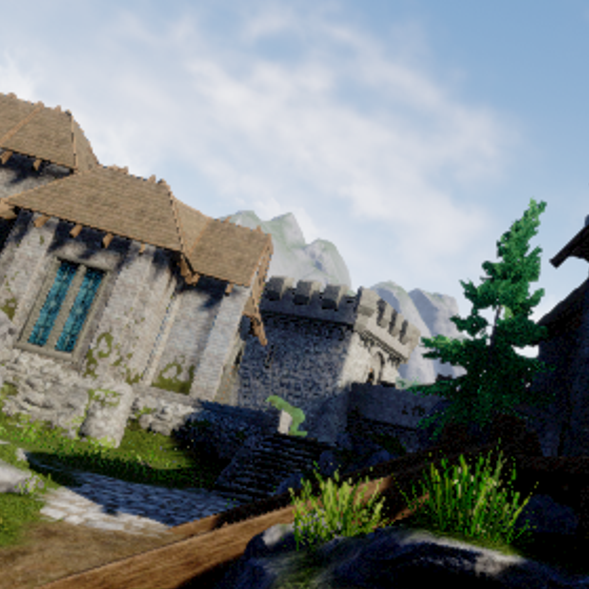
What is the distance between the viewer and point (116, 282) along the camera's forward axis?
28.7 m

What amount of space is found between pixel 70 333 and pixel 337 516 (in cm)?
2428

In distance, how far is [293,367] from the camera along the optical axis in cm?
5293

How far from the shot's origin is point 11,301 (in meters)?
28.5

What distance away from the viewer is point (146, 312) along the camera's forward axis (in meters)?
28.6

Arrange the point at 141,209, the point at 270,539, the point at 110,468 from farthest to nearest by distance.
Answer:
the point at 141,209
the point at 110,468
the point at 270,539

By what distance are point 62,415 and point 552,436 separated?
17.8 metres

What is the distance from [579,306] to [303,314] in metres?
33.6

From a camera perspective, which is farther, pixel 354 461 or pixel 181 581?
pixel 354 461

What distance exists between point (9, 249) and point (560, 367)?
21.5 metres

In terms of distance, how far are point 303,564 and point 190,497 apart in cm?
1140

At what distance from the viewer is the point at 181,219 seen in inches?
1291

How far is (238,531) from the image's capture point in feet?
26.4

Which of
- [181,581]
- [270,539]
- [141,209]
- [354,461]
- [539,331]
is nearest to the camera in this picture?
[270,539]

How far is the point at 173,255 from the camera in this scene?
2960 centimetres

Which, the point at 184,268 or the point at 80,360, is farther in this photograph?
the point at 184,268

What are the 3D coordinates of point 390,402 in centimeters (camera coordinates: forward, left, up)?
(4905, -724, -787)

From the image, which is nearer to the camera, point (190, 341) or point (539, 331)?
point (539, 331)

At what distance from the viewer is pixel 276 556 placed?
605 cm

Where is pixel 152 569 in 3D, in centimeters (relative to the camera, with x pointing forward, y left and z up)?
(797, 144, -297)

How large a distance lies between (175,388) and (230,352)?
2.77 metres

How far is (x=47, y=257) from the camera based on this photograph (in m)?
29.1

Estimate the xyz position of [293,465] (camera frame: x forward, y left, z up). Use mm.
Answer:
(19935, -146, -4880)
